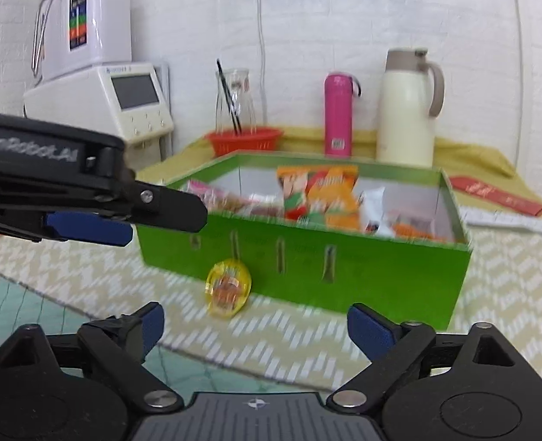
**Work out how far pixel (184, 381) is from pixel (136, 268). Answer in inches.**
6.2 in

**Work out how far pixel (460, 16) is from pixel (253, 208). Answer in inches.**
28.5 in

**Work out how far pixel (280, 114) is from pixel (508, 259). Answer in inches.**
25.7 in

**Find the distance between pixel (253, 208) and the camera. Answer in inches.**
11.3 in

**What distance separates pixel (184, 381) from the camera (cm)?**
17.5 cm

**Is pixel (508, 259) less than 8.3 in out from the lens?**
No

